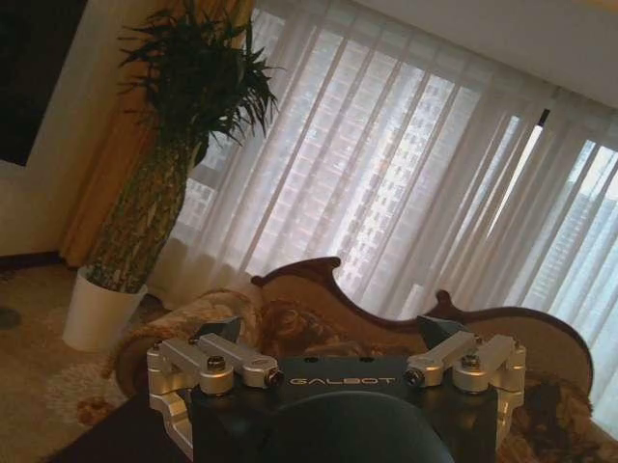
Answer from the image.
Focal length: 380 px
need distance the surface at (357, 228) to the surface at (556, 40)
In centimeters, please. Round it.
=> 140 centimeters
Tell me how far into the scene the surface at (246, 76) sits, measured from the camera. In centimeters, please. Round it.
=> 182 centimeters
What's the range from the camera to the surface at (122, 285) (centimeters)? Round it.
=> 183 centimeters
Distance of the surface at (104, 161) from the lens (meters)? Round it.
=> 2.46 meters
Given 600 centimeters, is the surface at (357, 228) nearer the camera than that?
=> yes
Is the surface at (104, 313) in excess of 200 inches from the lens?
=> no
